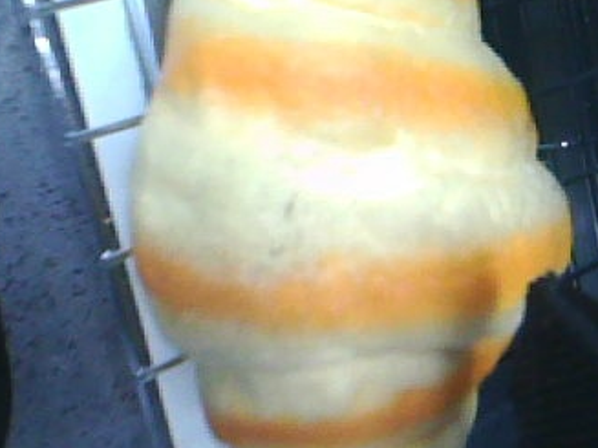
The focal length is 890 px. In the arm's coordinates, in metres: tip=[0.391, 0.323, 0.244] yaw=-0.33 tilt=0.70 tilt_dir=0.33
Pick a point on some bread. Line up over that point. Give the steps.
Bread: at (352, 213)
Where the gripper would land: (186, 325)
Offset right in the picture ≈ 0.017 m
Offset up in the picture ≈ 0.016 m
Picture right, in the arm's axes = (cos(yaw), sin(yaw)) = (cos(-0.33), sin(-0.33)) = (0.946, -0.324)
Picture up, in the arm's axes = (-sin(yaw), cos(yaw)) = (0.324, 0.946)
Move = offset right × picture right + offset up × picture up = 0.017 × (0.946, -0.324) + 0.016 × (0.324, 0.946) = (0.021, 0.010) m
New position = tip + move = (0.391, 0.323) + (0.021, 0.010) = (0.412, 0.333) m
Distance to move = √(0.021² + 0.010²) = 0.023 m
Lined up before the move (within 0.02 m)? 0.023 ≥ 0.02, so no
